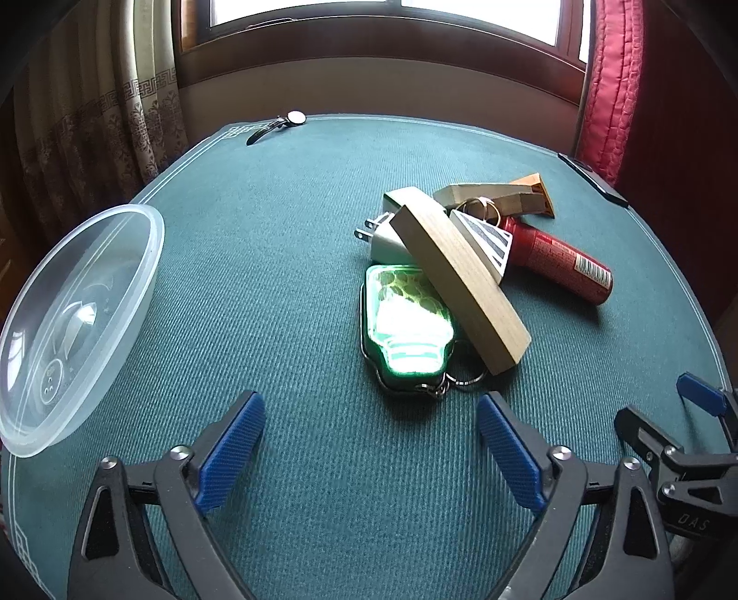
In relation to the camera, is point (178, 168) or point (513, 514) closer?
point (513, 514)

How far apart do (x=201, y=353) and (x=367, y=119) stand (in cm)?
44.5

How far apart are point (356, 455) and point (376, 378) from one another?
0.04 meters

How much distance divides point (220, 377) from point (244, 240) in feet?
0.35

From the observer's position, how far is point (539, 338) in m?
0.14

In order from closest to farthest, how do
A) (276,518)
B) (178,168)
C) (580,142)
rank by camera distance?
(276,518), (178,168), (580,142)

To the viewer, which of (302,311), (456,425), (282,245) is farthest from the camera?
(282,245)

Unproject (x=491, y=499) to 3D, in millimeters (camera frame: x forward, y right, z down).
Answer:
(92, 51, 79)

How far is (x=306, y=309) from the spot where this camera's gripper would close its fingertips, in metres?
0.05

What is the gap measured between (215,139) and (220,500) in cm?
51.9

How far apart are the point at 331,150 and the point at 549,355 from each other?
0.30 metres

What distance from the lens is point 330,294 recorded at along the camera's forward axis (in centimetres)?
15.7

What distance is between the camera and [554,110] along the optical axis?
0.47m

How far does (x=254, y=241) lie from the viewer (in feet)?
0.61

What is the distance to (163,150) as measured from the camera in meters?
0.52

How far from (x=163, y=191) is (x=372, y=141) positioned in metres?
0.27

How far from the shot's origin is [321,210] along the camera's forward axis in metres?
0.21

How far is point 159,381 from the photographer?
11.7cm

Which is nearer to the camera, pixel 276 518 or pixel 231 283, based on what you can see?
pixel 276 518

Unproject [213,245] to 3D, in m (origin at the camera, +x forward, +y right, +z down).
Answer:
(0.184, -0.116, -0.050)

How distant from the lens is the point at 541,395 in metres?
0.12

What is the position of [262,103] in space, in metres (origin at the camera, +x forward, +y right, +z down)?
(0.526, -0.265, -0.516)

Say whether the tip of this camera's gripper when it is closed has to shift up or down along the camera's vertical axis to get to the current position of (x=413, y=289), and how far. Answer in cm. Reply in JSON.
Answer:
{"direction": "up", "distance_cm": 4.5}

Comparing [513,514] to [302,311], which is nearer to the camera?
[513,514]

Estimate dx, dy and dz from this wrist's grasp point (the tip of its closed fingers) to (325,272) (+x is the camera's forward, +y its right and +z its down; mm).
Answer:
(37, -26, -58)

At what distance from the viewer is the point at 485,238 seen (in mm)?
145

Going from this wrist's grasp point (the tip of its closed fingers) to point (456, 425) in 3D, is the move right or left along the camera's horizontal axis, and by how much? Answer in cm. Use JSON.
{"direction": "right", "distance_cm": 3.9}
